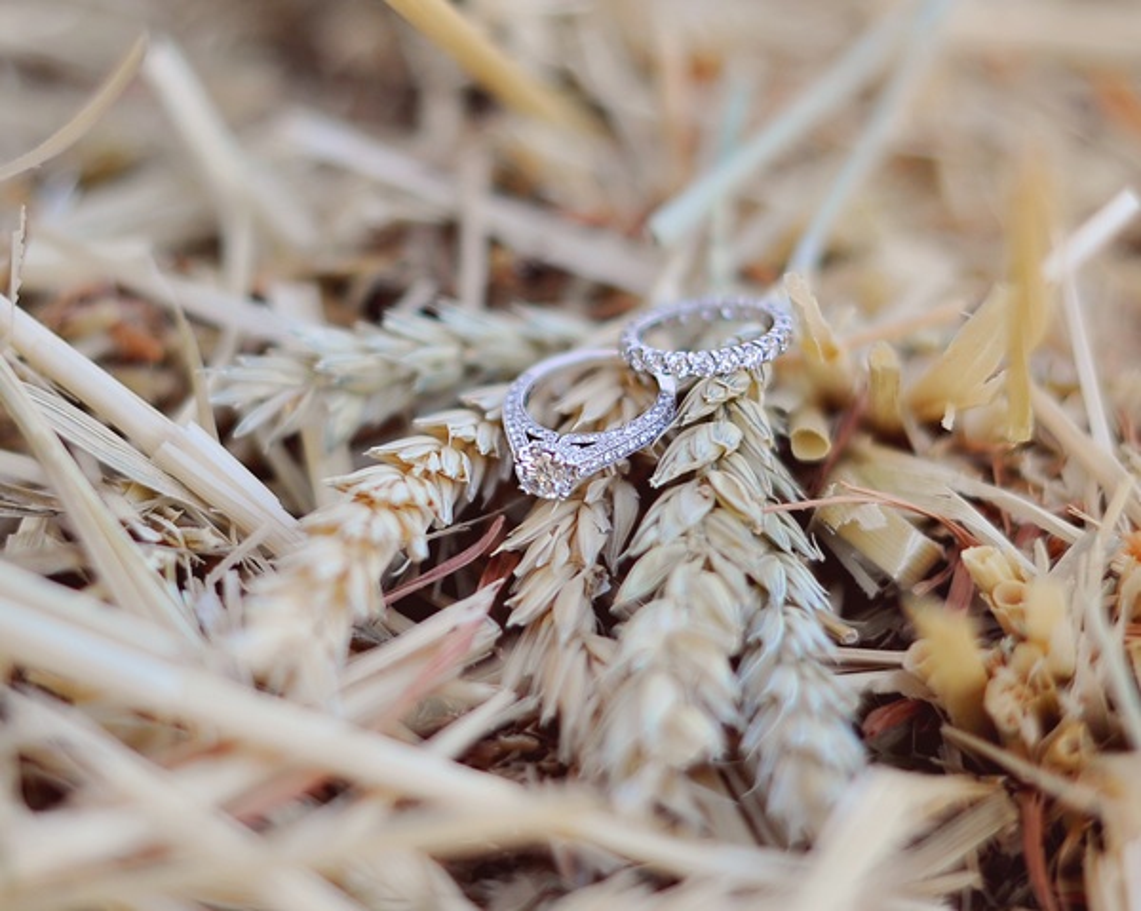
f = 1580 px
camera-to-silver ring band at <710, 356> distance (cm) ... 18.5
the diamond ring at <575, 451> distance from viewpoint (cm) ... 18.2
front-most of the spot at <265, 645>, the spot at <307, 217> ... spot at <265, 645>
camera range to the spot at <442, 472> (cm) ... 18.0
